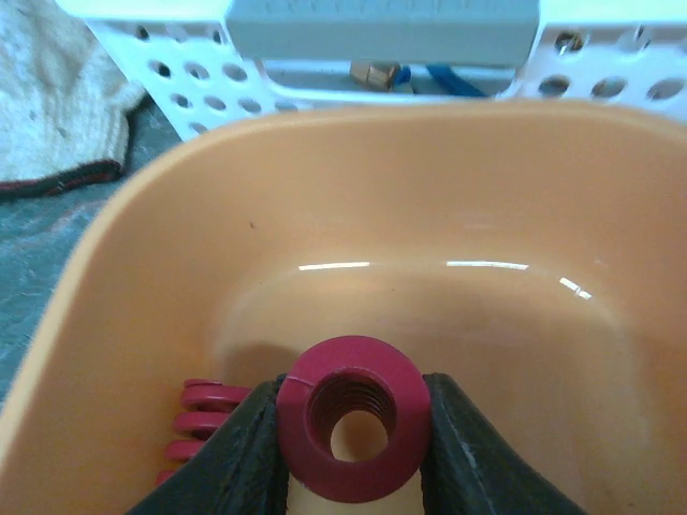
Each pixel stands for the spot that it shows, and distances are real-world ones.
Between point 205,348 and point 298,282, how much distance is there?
4.0 cm

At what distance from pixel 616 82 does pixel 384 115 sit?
0.066 meters

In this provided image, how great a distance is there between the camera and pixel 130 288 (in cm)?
10.8

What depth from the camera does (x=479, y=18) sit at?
0.095 metres

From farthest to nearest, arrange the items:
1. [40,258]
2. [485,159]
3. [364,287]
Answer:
[40,258] > [364,287] > [485,159]

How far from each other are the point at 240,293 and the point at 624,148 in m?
0.123

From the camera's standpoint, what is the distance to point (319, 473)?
7.8 cm

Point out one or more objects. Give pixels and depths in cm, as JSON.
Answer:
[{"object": "red spring", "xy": [353, 430], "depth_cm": 12.9}]

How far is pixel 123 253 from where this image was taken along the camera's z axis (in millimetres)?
105

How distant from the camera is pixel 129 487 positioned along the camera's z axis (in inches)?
4.13

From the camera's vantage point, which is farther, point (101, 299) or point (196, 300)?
point (196, 300)

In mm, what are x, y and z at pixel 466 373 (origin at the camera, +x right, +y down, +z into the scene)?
(41, 38, 134)

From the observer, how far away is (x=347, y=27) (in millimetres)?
103

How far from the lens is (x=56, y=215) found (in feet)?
0.623

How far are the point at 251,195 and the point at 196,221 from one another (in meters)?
0.018

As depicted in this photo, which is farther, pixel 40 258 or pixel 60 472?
pixel 40 258

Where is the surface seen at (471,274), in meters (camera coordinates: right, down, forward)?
(0.047, 0.007, 0.148)

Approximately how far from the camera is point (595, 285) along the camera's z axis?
136mm
